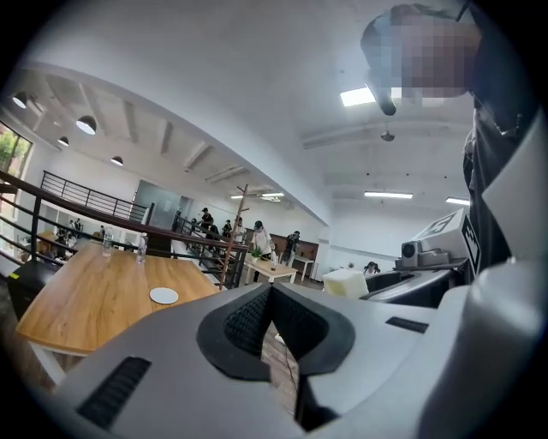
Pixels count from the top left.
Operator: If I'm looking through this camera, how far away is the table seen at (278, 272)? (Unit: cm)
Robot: approx. 172.3 centimeters
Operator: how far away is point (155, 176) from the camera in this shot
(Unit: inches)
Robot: approx. 167.2 inches
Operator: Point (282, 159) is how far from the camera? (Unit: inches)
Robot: approx. 82.4 inches
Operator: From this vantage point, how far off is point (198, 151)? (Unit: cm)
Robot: approx. 369.0 centimeters
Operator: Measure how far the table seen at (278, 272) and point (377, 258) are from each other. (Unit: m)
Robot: approx. 3.344 meters
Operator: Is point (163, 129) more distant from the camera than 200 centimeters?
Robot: yes
